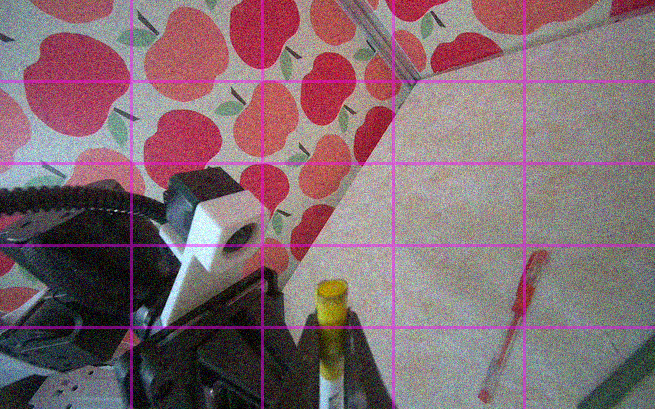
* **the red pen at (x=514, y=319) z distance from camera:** 232 mm
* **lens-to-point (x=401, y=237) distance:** 403 mm
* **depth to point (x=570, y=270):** 218 mm
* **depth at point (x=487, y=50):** 479 mm
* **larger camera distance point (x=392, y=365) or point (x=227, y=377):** point (x=392, y=365)
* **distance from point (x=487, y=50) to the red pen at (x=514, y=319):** 494 mm
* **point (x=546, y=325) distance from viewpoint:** 212 mm
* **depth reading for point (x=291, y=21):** 575 mm
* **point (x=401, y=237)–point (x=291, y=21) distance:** 554 mm
